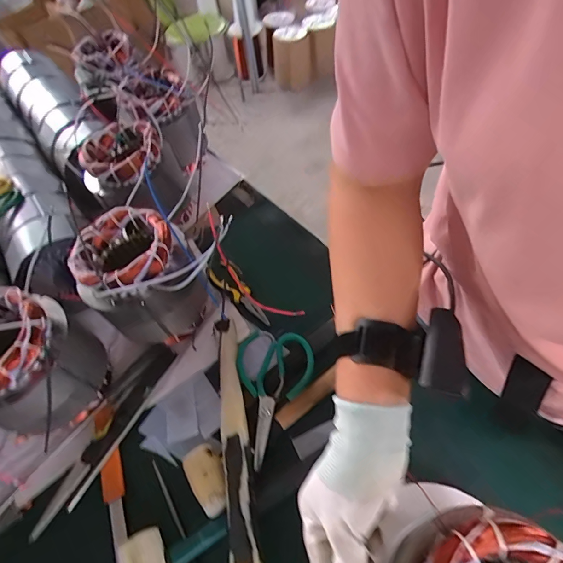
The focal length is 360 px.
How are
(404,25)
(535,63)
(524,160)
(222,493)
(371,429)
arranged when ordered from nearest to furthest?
(535,63) < (524,160) < (404,25) < (371,429) < (222,493)

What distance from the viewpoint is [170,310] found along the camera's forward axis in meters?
0.506

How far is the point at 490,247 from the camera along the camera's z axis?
235 millimetres

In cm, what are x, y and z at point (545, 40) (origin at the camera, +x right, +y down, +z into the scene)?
(10.8, -9.8, 14.6)

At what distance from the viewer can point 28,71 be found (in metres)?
0.851

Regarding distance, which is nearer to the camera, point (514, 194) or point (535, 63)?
point (535, 63)

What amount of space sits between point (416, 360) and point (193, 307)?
348mm

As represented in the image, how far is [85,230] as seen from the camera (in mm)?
482

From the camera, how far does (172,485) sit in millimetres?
460

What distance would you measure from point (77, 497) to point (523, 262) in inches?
21.39

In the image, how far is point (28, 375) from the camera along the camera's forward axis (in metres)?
0.419

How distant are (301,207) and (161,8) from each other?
1.156 m

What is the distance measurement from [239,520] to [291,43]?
8.726ft

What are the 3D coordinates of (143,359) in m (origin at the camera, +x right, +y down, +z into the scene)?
(-0.209, 0.118, 0.547)

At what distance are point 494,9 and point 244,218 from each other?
1.741 feet

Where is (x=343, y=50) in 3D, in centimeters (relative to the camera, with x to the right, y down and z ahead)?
(4.3, -15.9, 24.7)

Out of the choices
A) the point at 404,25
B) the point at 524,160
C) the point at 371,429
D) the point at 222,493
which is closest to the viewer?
the point at 524,160

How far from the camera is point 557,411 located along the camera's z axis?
1.096ft

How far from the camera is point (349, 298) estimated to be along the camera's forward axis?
0.305 metres

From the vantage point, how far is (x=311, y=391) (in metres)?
0.495

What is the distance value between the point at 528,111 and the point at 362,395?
0.209 meters

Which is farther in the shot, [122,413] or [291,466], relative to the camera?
[122,413]
